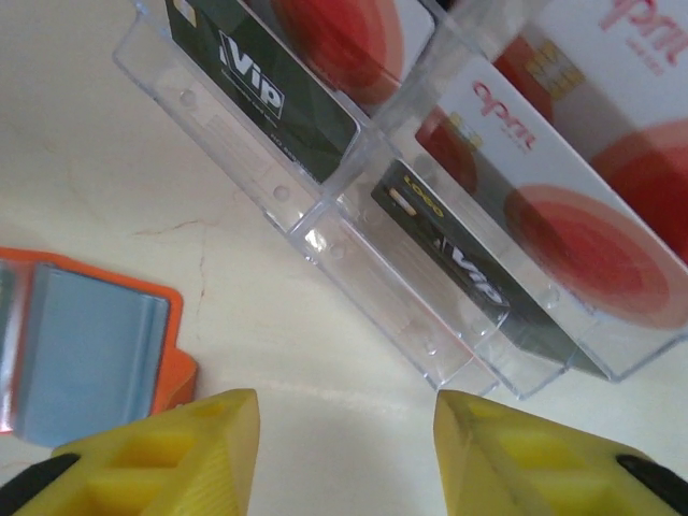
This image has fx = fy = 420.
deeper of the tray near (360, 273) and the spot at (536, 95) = the tray near (360, 273)
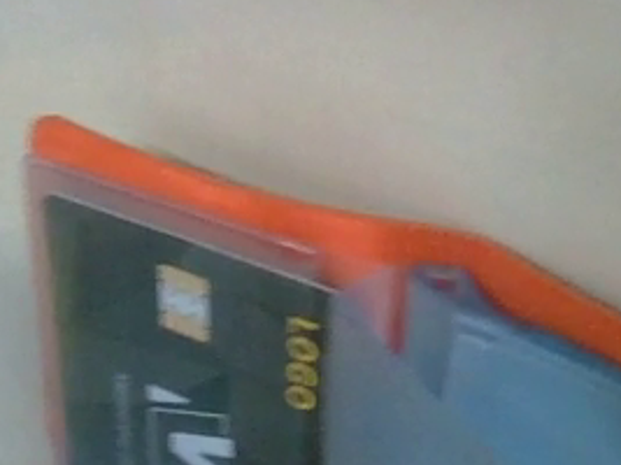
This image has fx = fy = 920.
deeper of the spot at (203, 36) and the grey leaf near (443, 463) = the spot at (203, 36)
